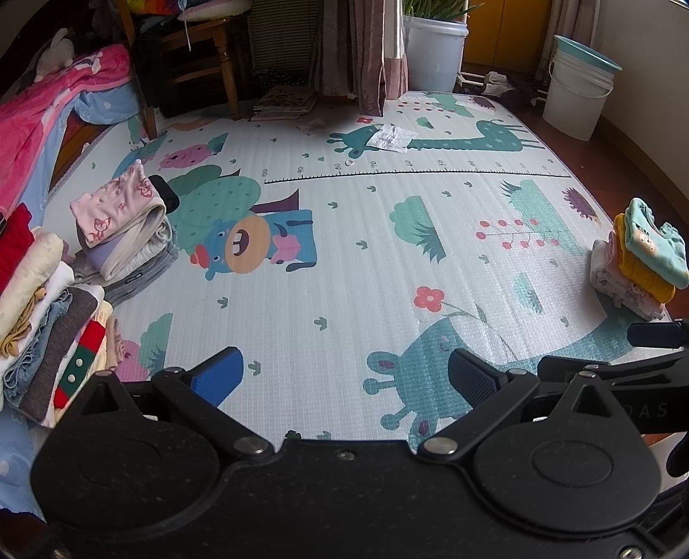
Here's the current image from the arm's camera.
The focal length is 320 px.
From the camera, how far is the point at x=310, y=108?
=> About 43 inches
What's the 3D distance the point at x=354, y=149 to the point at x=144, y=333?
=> About 30 inches
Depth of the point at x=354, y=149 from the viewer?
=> About 36 inches
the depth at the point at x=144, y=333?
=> About 21 inches
